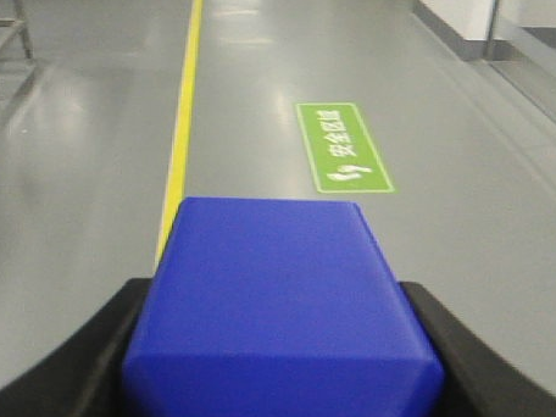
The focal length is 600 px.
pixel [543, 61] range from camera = 2.646 meters.
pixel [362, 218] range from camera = 0.152 meters.
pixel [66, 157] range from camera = 2.165 meters.
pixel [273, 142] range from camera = 2.329 meters.
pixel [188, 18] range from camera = 3.689 meters.
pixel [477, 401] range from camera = 0.081 meters.
